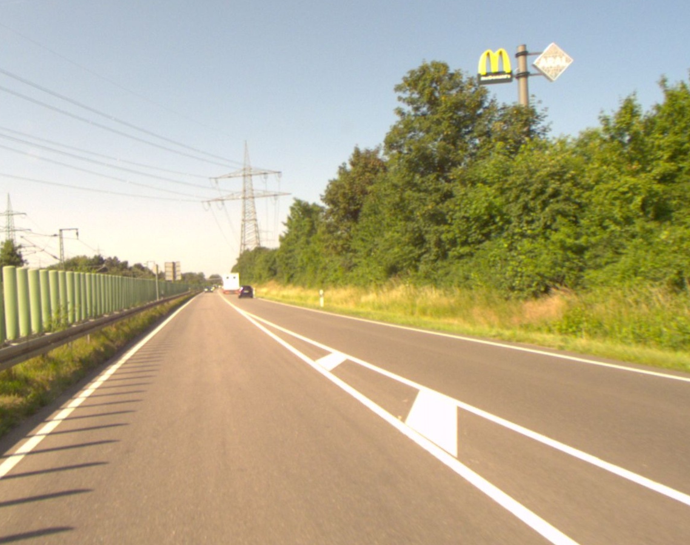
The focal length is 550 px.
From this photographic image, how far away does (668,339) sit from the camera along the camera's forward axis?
1328cm

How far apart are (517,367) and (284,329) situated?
9.76 metres

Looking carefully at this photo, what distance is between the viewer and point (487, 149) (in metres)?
26.1

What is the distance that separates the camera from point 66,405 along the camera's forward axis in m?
7.12

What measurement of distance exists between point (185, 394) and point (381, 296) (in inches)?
998

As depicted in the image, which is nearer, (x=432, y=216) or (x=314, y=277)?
(x=432, y=216)

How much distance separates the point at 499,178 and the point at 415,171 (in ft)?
18.4

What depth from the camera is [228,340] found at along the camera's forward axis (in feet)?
52.1

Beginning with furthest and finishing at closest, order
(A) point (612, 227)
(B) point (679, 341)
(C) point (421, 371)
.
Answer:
(A) point (612, 227), (B) point (679, 341), (C) point (421, 371)

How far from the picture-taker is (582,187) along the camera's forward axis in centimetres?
2092

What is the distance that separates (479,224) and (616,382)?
1445cm

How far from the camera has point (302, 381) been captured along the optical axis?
9392 mm

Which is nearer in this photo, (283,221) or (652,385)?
(652,385)

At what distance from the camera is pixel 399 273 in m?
32.5

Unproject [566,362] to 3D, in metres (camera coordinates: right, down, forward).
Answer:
(3.98, 1.74, 12.01)

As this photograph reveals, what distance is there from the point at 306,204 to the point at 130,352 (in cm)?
5153

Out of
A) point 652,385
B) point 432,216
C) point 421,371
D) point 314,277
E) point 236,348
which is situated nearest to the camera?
point 652,385

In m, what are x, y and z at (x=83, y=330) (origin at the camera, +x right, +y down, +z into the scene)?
(-5.87, 1.31, 11.37)

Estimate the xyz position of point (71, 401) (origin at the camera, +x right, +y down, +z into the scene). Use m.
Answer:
(-4.01, 1.91, 7.38)

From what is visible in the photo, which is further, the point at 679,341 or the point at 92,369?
the point at 679,341

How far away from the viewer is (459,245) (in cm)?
2483

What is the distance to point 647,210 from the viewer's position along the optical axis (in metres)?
17.4

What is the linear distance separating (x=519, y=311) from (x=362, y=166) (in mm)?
23932
